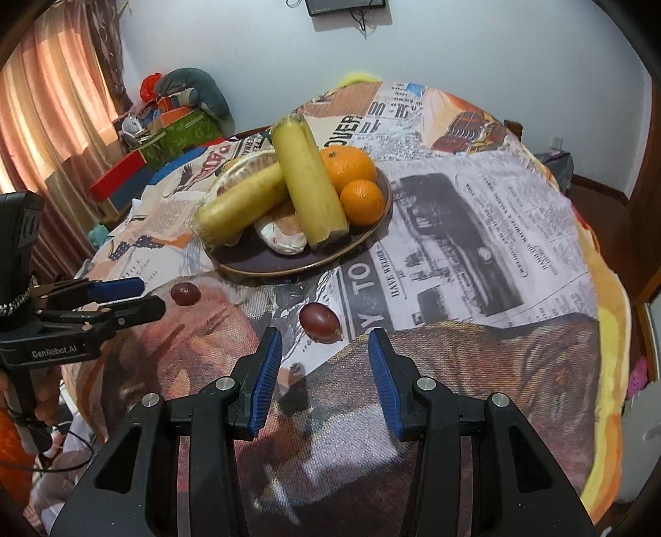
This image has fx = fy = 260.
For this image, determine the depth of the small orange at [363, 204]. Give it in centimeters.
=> 18.4 cm
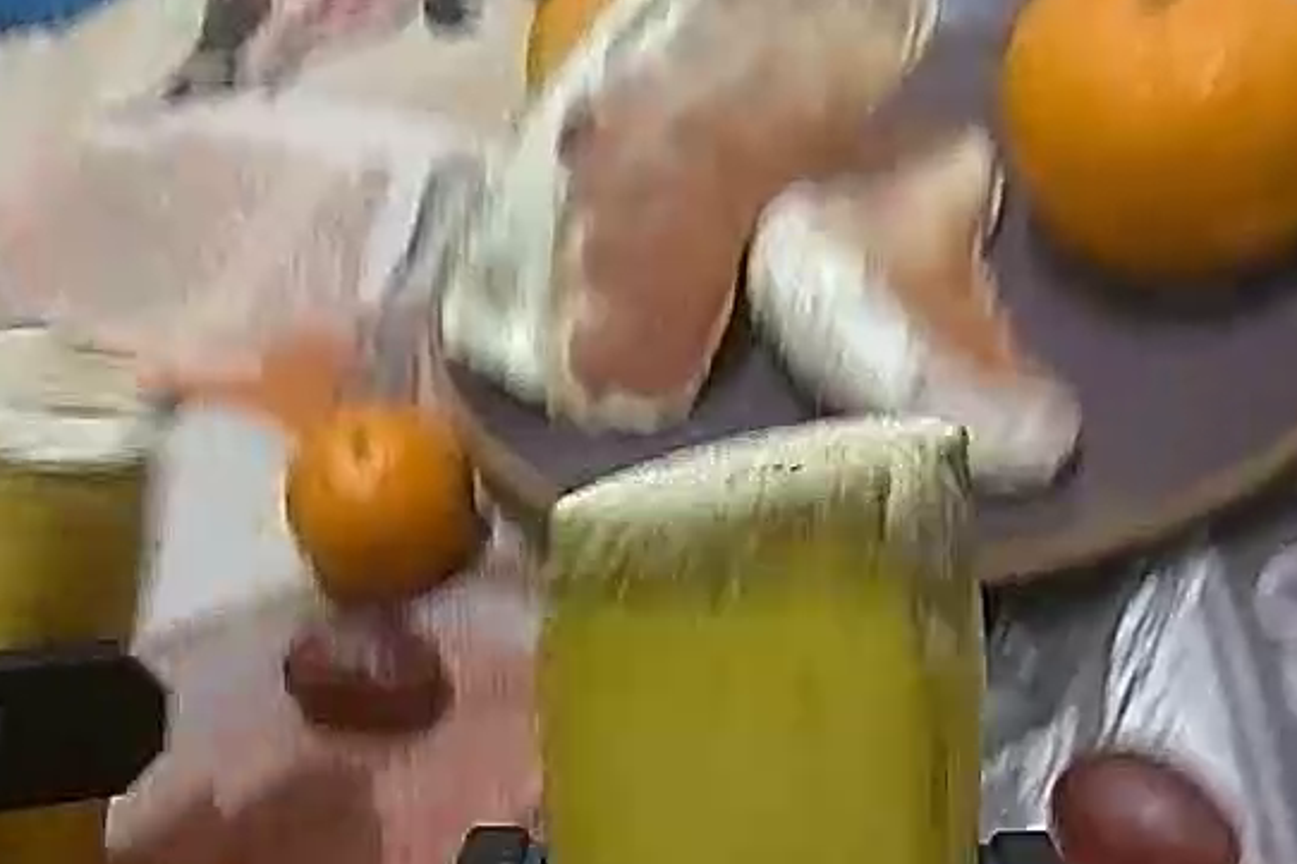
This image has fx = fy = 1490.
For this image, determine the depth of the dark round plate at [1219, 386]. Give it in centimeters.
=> 24.1 cm
